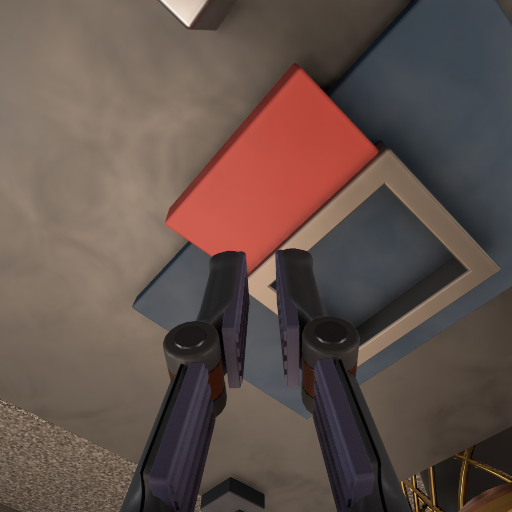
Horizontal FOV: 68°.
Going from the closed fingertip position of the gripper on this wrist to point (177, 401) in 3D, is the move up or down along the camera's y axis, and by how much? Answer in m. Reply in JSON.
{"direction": "down", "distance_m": 0.017}

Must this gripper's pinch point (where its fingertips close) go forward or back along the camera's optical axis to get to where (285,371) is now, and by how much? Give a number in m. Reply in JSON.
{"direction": "back", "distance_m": 0.020}

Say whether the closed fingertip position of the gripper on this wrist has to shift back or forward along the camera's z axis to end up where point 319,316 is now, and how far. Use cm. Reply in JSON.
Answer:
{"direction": "back", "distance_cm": 2.8}

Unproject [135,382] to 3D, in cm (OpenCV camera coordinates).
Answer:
(-11.5, 12.1, 36.6)

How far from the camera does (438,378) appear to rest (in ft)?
1.169

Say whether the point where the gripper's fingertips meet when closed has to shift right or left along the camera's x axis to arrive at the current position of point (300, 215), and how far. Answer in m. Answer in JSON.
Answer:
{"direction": "right", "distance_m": 0.026}

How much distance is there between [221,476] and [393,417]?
0.209 metres

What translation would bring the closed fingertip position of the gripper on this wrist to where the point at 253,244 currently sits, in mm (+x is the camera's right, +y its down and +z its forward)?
(-4, -23, 115)

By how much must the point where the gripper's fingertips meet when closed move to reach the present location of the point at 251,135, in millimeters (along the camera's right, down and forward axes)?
(-5, -82, 75)

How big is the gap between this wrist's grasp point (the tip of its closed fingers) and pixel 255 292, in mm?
130

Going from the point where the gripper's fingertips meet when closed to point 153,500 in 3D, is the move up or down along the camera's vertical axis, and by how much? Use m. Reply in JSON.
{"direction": "down", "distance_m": 0.031}

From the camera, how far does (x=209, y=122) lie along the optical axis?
0.244 m

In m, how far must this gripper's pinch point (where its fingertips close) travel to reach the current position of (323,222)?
0.115

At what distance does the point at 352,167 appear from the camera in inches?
8.82

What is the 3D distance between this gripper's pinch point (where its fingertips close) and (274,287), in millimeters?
131

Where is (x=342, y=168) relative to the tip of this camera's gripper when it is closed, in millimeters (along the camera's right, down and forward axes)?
(49, -67, 89)

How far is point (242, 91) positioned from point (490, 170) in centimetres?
16.3

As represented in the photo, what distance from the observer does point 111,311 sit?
32.2 centimetres

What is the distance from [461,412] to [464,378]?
0.049 metres

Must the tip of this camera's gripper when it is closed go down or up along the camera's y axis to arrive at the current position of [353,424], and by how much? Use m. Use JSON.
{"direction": "down", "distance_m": 0.019}
